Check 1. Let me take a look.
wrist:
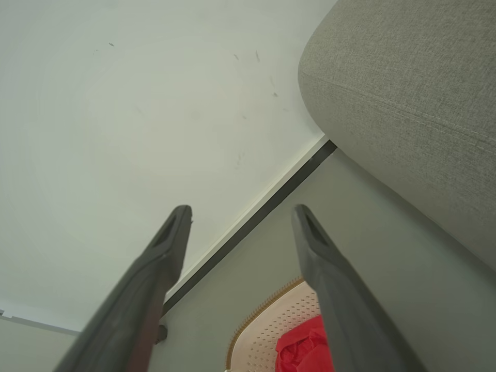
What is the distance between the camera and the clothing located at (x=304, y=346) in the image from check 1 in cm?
45.1cm
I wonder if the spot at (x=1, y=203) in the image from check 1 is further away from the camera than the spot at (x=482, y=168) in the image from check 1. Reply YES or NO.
YES
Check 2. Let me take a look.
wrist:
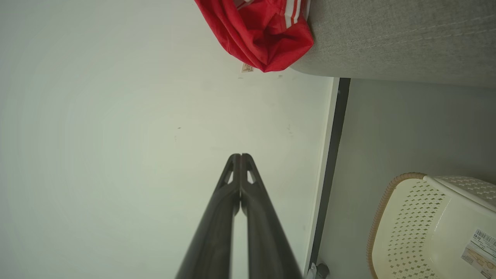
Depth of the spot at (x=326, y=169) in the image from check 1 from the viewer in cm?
74.0cm
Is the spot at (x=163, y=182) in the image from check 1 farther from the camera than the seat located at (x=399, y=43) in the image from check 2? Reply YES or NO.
YES
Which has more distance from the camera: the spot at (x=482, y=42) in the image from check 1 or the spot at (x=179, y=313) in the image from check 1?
the spot at (x=179, y=313) in the image from check 1
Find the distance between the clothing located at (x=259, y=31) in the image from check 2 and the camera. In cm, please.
23.7cm
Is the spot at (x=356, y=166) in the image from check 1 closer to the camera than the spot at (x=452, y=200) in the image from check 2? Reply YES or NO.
NO
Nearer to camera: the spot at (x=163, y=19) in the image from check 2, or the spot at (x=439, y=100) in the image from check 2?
the spot at (x=439, y=100) in the image from check 2
